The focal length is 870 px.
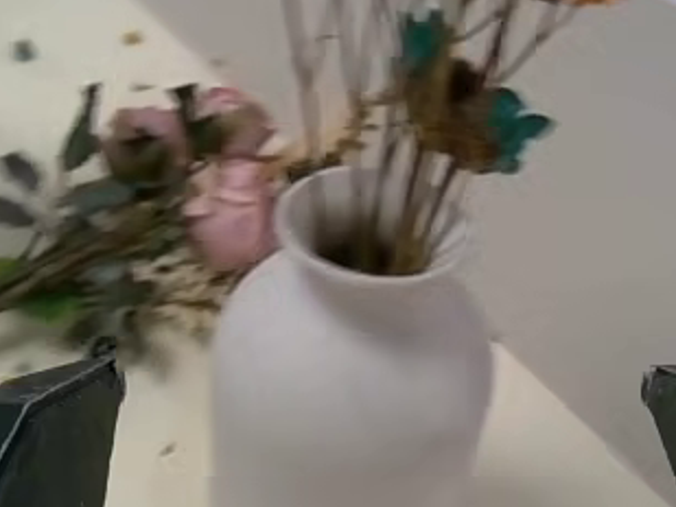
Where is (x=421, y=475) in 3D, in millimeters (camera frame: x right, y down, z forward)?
(23, 61, 233)

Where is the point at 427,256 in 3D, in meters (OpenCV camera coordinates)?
(0.023, 0.001, 0.222)

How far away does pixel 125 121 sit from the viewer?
0.38m

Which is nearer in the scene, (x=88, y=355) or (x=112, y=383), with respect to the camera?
(x=112, y=383)

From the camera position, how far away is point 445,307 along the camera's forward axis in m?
0.22

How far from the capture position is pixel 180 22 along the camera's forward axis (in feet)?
2.00

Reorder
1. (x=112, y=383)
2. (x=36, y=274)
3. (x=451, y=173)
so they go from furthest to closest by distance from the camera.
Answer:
(x=36, y=274) > (x=451, y=173) > (x=112, y=383)

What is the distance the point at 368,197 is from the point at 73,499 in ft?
0.51

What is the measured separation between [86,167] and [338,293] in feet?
0.82

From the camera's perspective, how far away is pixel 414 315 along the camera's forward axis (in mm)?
214

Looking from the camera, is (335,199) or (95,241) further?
(95,241)

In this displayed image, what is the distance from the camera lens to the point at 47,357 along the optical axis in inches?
13.59

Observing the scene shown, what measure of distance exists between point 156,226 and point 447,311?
0.18m

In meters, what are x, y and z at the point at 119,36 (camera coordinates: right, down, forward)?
(-0.147, -0.146, 0.584)

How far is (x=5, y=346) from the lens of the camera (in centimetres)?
34.7

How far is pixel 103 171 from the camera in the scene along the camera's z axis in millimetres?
421

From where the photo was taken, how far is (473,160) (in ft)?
0.68

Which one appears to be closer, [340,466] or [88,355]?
[340,466]

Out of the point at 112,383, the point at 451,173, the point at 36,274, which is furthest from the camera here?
the point at 36,274

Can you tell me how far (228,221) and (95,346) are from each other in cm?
7.5

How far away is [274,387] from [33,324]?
7.05 inches

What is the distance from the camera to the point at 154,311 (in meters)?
0.36

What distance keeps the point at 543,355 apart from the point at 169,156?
186 millimetres
